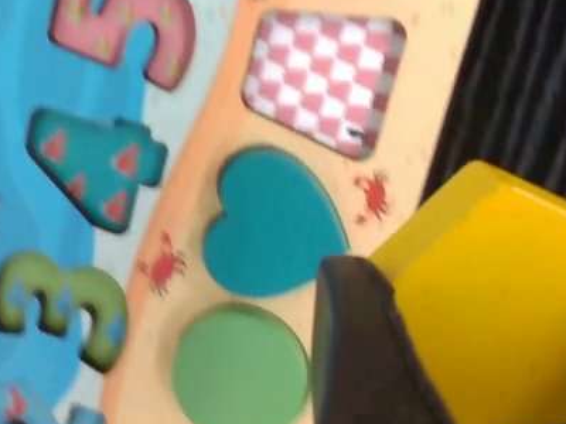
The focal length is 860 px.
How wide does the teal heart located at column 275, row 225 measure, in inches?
The physical width of the teal heart located at column 275, row 225 comes out to 1.4 in.
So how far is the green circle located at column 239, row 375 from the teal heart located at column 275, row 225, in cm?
Straight-line distance, the green circle located at column 239, row 375 to the teal heart located at column 275, row 225: 4.1 cm.
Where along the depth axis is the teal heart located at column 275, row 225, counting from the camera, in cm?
Along the camera's viewing axis, the teal heart located at column 275, row 225 is 21.6 cm out.
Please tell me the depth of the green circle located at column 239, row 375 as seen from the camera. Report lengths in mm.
The camera sees the green circle located at column 239, row 375 at a depth of 222 mm.
